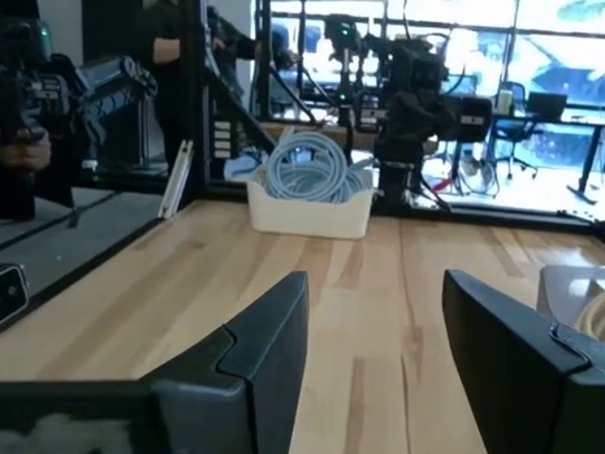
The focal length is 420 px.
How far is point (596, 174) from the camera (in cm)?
422.9
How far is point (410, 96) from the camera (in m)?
0.571
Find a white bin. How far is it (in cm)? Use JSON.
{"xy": [279, 216], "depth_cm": 64.2}
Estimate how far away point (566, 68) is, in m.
4.211
